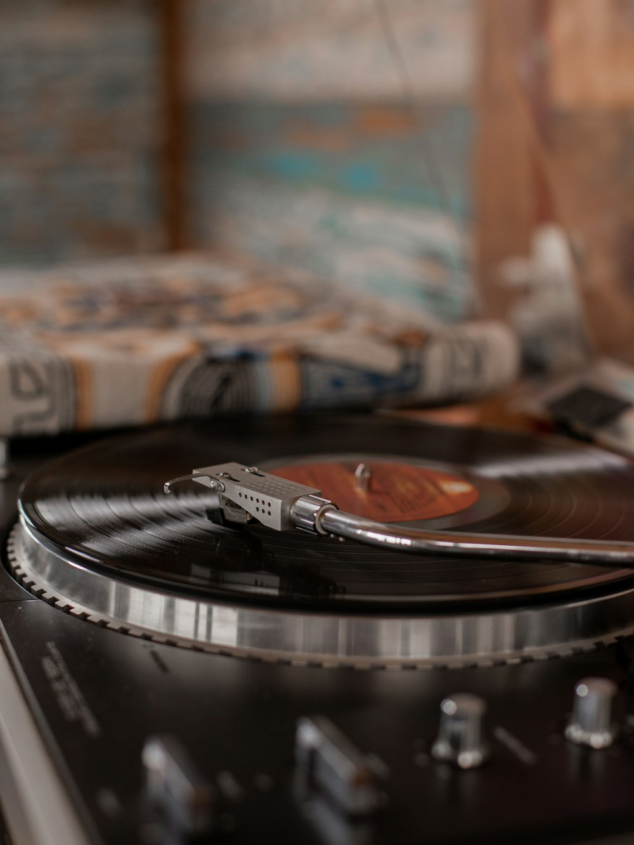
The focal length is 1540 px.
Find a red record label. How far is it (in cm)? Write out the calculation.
Position in the image: (385, 489)
Opposite edges: (271, 471), (476, 499)
Apparent size = √((476 - 271)² + (499 - 471)²) = 207 px
Physical size ≈ 8.9 cm
Distance from the camera = focal length × physical size / apparent size = 1540 × 8.9 / 207 = 66.2 cm
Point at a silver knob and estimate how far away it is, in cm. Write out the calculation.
Position in the image: (461, 732)
Opposite edges: (461, 768), (463, 693)
Apparent size = √((463 - 461)² + (768 - 693)²) = 75 px
Physical size ≈ 2.2 cm
Distance from the camera = focal length × physical size / apparent size = 1540 × 2.2 / 75 = 45.2 cm
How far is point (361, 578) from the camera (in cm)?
53.8
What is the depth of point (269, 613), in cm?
50.6
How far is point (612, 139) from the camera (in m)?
0.87
